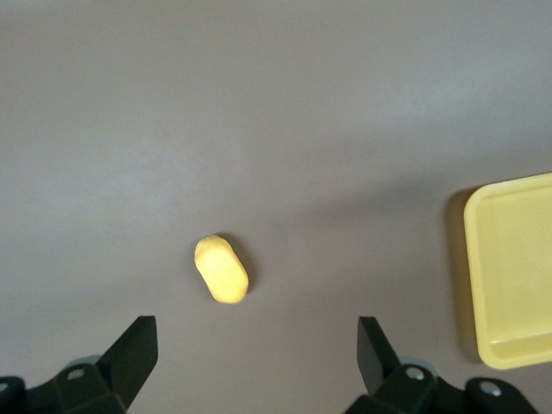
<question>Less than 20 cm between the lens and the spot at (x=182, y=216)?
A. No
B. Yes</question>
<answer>A</answer>
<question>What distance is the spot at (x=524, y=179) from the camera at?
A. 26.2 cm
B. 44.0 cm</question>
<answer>B</answer>
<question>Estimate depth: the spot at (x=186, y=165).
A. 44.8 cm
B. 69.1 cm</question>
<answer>A</answer>
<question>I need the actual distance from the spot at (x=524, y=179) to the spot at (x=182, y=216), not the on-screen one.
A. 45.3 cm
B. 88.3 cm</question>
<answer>A</answer>
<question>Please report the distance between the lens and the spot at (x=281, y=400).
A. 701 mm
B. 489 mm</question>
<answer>B</answer>
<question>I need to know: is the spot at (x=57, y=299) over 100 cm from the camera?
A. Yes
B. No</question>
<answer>B</answer>
